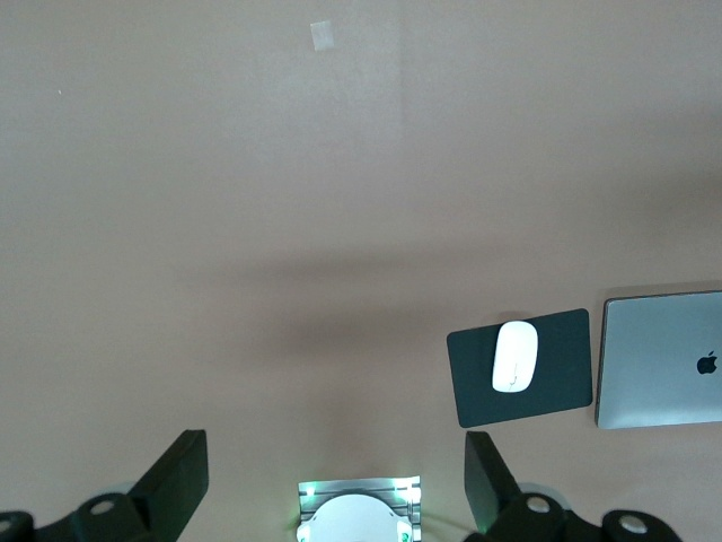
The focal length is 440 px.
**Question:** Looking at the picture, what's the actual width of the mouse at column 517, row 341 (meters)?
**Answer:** It's about 0.059 m across.

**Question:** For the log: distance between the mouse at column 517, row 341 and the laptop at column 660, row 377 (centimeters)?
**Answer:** I'd say 23.3 cm.

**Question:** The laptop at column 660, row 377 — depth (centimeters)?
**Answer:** The camera is 64.2 cm from the laptop at column 660, row 377.

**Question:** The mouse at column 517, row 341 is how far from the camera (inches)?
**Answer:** It's about 24.2 in away.

